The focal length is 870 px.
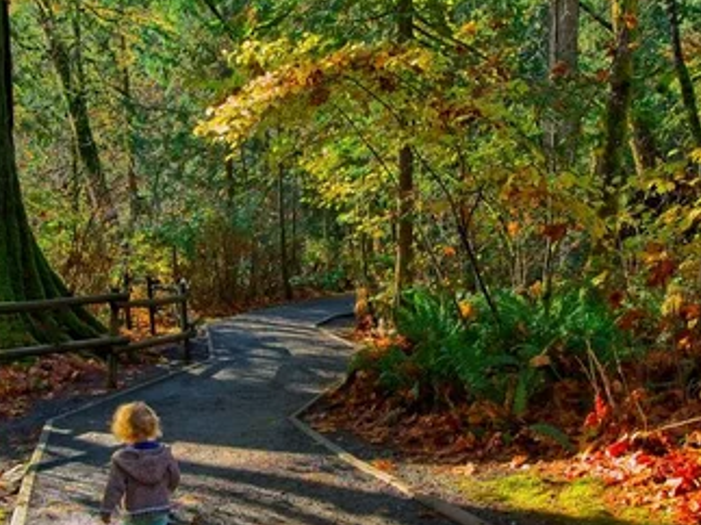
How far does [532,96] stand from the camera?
845 cm

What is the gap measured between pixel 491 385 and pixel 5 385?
6650 millimetres

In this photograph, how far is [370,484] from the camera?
7.13 meters

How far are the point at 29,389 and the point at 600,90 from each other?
803 cm

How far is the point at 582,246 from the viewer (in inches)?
513

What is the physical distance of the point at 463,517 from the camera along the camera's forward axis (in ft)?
20.1

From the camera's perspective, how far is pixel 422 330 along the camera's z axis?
9.96m

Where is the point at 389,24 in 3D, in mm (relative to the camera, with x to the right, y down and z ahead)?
(502, -3069, 11713)

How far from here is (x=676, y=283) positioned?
28.3 feet

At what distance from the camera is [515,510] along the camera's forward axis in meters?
6.26

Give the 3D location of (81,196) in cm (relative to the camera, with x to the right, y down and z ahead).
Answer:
(-704, -170, 2281)

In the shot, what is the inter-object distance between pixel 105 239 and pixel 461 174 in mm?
10550

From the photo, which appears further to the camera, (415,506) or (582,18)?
(582,18)

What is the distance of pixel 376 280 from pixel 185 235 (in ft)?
18.1

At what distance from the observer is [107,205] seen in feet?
66.6

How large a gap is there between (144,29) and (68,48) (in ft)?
6.65

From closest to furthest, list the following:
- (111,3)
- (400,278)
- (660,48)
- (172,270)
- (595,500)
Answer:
(595,500), (400,278), (660,48), (111,3), (172,270)

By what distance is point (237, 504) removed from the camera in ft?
21.9

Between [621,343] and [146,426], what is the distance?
17.5 ft

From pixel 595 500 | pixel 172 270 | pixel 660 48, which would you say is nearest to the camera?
pixel 595 500

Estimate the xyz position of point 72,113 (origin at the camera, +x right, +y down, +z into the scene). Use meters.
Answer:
(-6.60, -3.50, 20.92)

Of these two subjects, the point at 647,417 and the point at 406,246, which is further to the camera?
the point at 406,246

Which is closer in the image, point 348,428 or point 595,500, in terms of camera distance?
point 595,500
